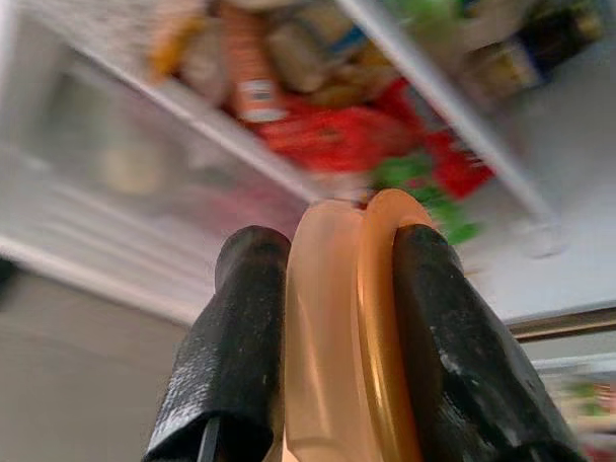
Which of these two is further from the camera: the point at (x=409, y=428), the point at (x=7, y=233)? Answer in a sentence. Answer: The point at (x=7, y=233) is deeper.
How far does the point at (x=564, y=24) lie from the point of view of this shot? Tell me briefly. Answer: Roughly 54.8 centimetres from the viewpoint.
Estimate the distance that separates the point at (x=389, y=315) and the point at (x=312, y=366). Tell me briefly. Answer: roughly 1.6 centimetres
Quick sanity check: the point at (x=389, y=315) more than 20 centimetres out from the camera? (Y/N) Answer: N
